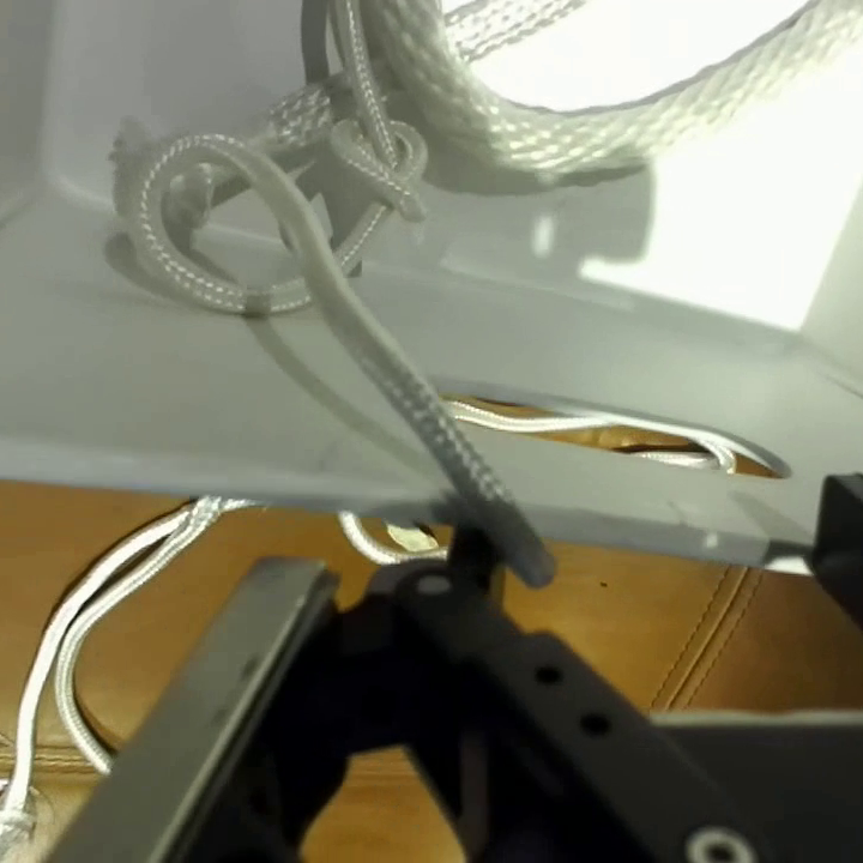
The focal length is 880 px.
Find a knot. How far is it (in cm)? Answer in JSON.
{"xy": [390, 181], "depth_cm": 26.8}
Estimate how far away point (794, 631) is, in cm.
35.1
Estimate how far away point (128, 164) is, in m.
0.25
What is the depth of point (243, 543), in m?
0.32
